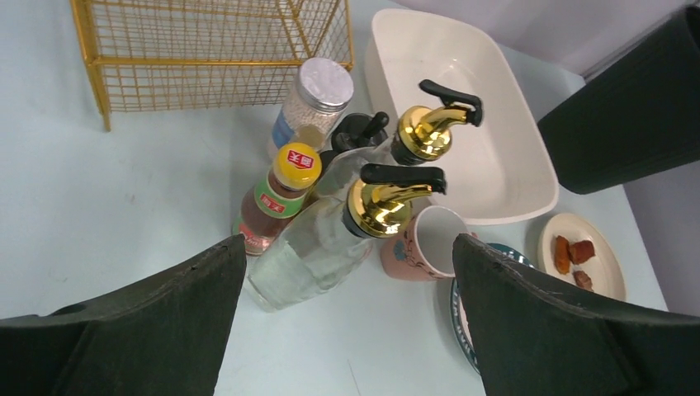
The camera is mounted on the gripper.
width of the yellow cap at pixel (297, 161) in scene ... 3.3 cm
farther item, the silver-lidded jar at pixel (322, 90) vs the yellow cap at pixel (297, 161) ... The silver-lidded jar
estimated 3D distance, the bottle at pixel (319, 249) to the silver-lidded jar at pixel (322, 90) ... 17.3 cm
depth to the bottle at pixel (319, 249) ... 22.9 cm
